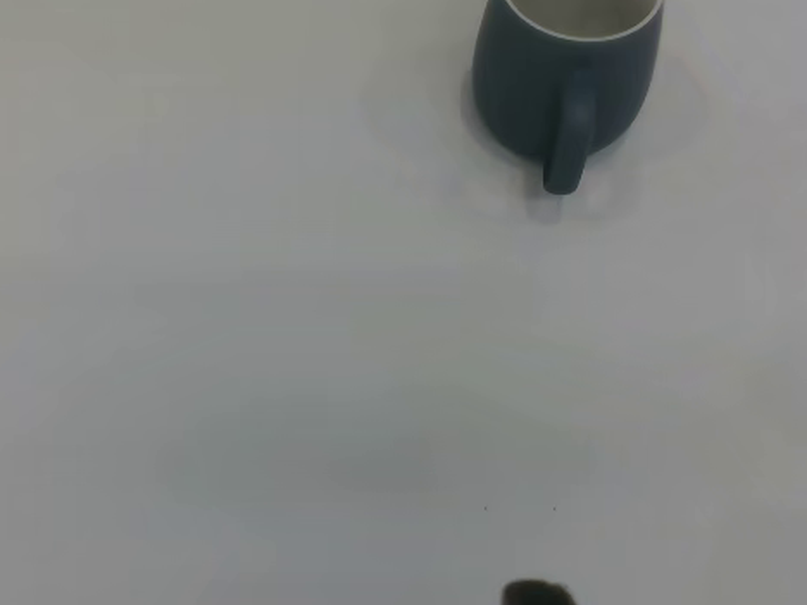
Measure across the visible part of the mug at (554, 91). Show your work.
Physical span ≈ 8.5 cm
Edges: (473, 91), (645, 91)
Apparent span = 645 - 473 = 172 px
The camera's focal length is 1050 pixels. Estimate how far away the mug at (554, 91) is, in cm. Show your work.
Distance = focal length × physical span / apparent span = 1050 × 8.5 / 172 = 51.9 cm
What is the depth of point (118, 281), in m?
0.517
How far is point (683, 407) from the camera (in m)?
0.491
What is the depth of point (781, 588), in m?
0.453
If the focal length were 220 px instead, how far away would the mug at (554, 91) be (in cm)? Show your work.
Distance = focal length × physical span / apparent span = 220 × 8.5 / 172 = 10.9 cm
